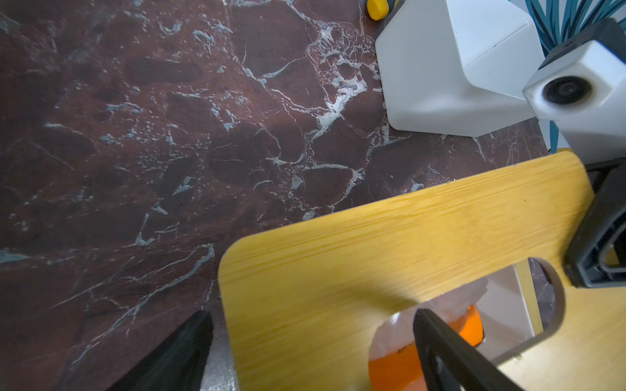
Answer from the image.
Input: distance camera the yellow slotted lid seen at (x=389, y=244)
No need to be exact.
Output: Close to 10 cm.
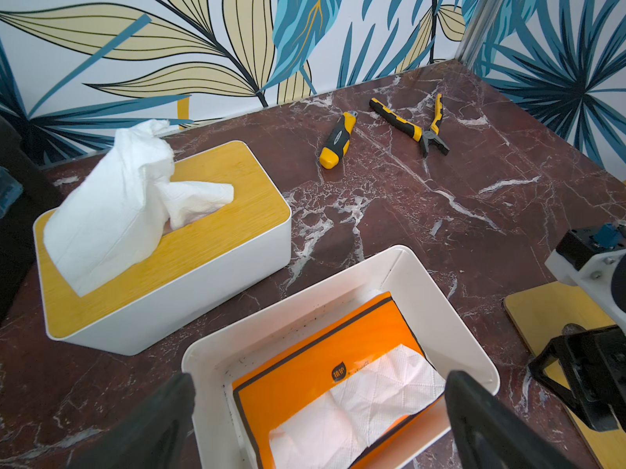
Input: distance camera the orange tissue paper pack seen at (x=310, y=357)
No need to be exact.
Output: Close to 21 cm.
